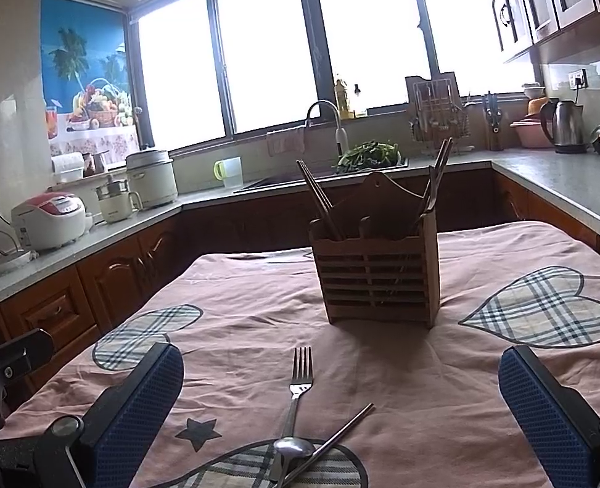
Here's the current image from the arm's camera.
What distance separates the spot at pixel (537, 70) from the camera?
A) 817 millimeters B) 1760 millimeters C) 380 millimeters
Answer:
B
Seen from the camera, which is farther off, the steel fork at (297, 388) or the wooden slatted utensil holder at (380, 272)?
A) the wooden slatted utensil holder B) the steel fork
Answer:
A
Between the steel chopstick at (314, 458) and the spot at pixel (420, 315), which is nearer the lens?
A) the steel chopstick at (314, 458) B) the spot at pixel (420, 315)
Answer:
A
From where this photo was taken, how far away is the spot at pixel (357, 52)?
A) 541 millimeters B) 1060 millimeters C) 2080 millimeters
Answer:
C
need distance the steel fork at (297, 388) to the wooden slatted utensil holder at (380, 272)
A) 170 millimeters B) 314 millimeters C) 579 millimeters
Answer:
A
